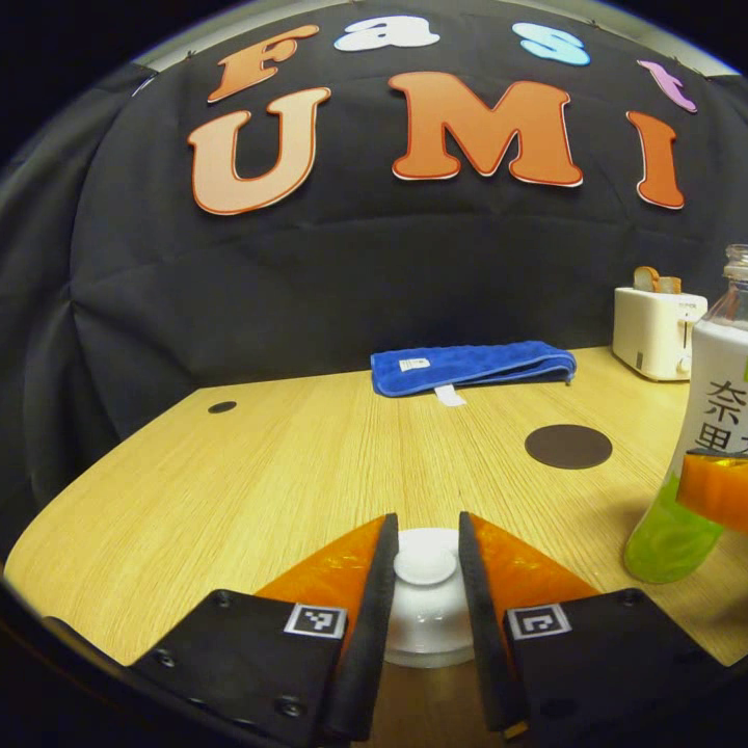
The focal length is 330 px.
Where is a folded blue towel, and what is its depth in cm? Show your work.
Position in the image: (470, 366)
Opposite edges: (371, 376), (574, 358)
Size in the image = √((574 − 371)² + (376 − 358)²) = 204 px
Physical size ≈ 35.1 cm
Distance from the camera = focal length × physical size ÷ size in the image = 330 × 35.1 ÷ 204 = 56.8 cm
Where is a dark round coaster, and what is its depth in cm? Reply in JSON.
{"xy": [567, 447], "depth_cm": 32.2}
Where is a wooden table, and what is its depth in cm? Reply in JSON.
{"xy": [258, 487], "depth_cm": 29.3}
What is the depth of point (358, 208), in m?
0.50
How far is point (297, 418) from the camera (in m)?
0.48
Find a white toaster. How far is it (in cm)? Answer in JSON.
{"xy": [658, 330], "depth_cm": 42.4}
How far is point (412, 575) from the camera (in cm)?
10.1
